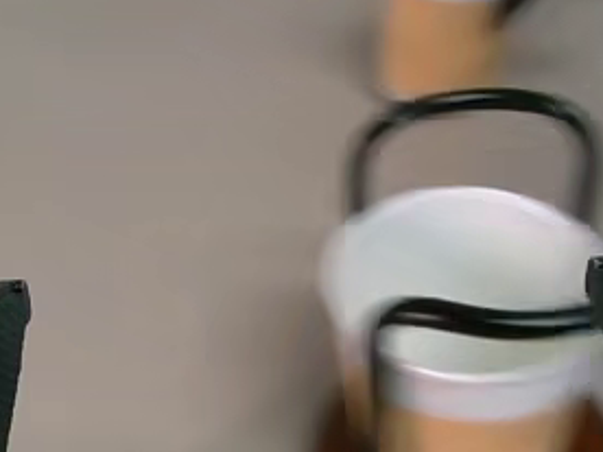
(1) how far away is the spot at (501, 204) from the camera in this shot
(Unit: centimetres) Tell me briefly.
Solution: The range from the camera to the spot at (501, 204) is 25.0 centimeters.
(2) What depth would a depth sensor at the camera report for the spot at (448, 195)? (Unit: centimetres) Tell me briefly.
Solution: Looking through the camera, the spot at (448, 195) is about 25.4 centimeters away.
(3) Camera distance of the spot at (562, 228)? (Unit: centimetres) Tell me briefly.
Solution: The spot at (562, 228) sits 24.2 centimeters from the camera.
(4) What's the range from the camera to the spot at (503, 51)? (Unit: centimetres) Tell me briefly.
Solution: The estimated depth of the spot at (503, 51) from the camera is 45.8 centimeters.
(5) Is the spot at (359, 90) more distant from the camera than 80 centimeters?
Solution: no
